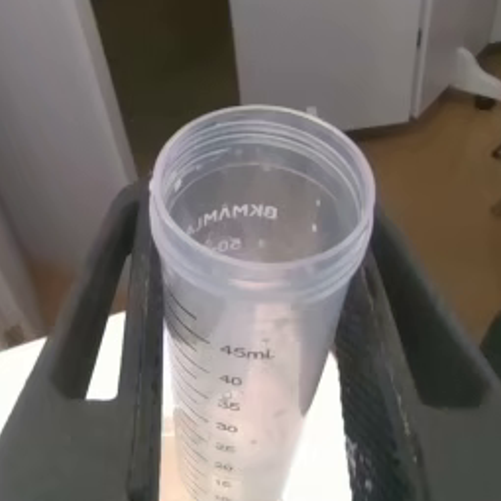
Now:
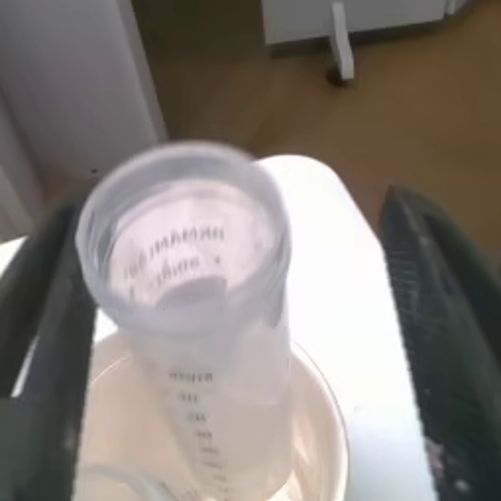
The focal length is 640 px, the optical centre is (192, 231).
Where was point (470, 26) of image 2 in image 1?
[434, 128]
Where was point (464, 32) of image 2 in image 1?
[429, 133]
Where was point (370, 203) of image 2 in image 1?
hidden
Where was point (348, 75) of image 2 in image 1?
hidden
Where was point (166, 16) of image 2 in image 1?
[152, 117]
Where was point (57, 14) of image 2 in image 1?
[53, 123]
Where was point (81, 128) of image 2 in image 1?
[72, 224]
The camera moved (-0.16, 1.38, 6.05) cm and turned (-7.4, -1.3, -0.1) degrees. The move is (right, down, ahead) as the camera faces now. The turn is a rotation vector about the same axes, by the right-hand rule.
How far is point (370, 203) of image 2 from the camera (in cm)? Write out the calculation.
Match in image 1: hidden, so can't triangulate
Depth by eye: about 118.3 cm
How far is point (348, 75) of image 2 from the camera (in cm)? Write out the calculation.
Match in image 1: hidden, so can't triangulate
Depth by eye: about 134.5 cm
